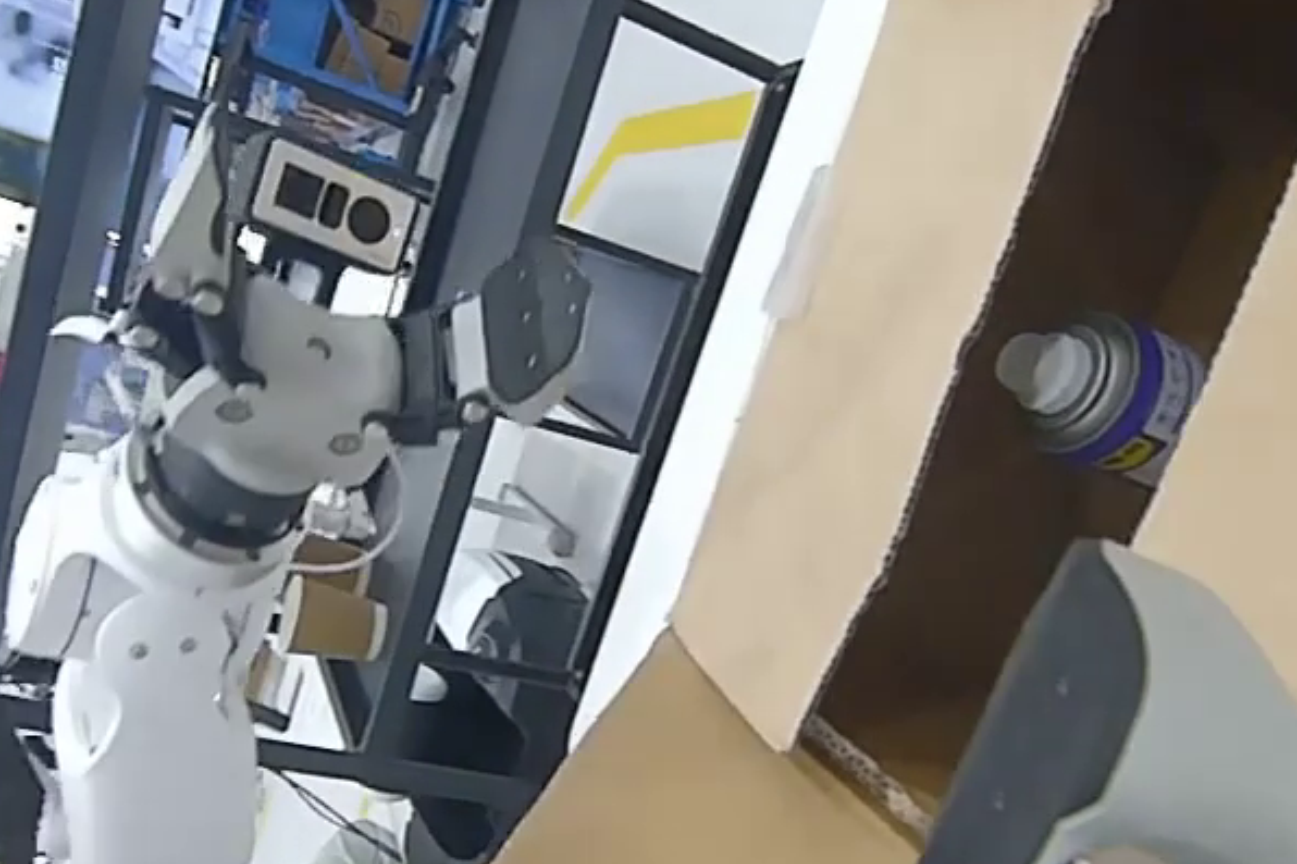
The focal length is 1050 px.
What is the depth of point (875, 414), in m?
0.28
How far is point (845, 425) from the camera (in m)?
0.29
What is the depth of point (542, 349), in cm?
32.0
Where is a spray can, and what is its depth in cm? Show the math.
Location: (1110, 390)
Endpoints: (1060, 460), (1126, 323)
Span in pixels = √((1126 − 1060)² + (460 − 323)²) = 152 px
True span ≈ 4.3 cm
Distance = focal length × true span ÷ span in pixels = 1050 × 4.3 ÷ 152 = 29.7 cm
